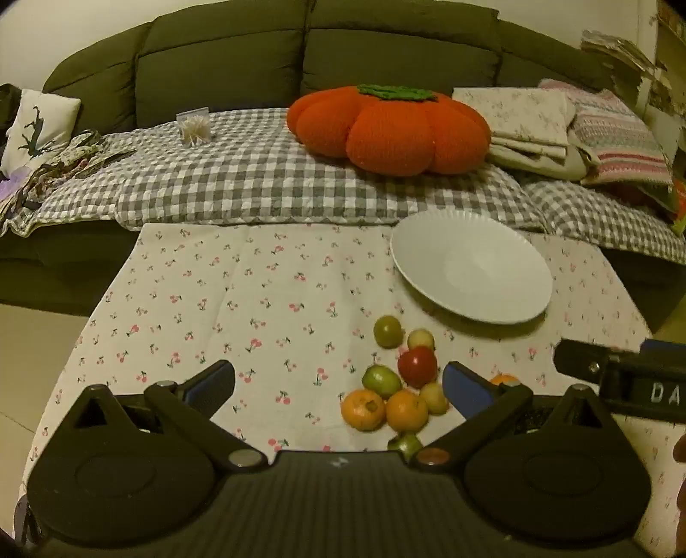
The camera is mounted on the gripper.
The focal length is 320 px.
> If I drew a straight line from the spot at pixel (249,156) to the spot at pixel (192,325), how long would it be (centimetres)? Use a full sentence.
The real-world distance between the spot at pixel (249,156) and the spot at pixel (192,325) is approximately 30.2 centimetres.
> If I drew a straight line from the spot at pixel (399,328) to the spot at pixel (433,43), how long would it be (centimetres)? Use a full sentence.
The real-world distance between the spot at pixel (399,328) and the spot at pixel (433,43) is approximately 86.1 centimetres.
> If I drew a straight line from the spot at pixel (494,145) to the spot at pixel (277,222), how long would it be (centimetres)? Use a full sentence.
The real-world distance between the spot at pixel (494,145) and the spot at pixel (277,222) is approximately 48.4 centimetres.
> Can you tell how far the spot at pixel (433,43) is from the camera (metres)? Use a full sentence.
The estimated depth of the spot at pixel (433,43) from the camera is 0.693 metres.
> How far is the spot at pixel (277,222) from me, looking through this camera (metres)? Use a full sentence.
From the viewpoint of this photo, the spot at pixel (277,222) is 0.456 metres away.
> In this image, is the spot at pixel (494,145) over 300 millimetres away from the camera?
yes
